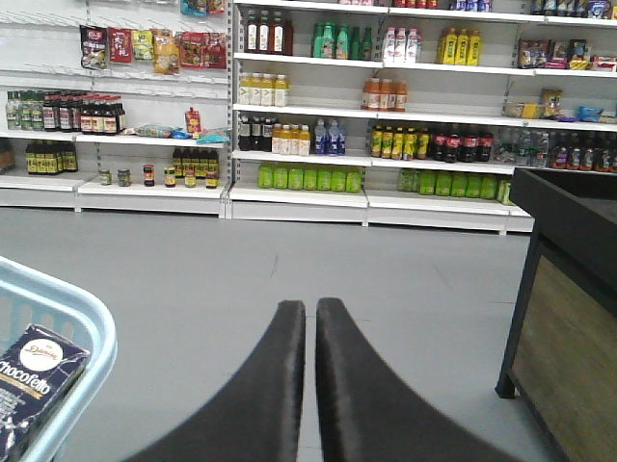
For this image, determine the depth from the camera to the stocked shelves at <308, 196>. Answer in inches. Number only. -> 122.7
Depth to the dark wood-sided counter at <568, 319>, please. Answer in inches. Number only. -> 47.8
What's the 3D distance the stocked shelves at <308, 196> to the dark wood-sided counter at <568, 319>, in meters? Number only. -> 2.043
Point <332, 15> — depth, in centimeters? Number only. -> 301.7
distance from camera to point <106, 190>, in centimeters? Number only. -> 304.0
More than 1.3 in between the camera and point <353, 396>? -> yes
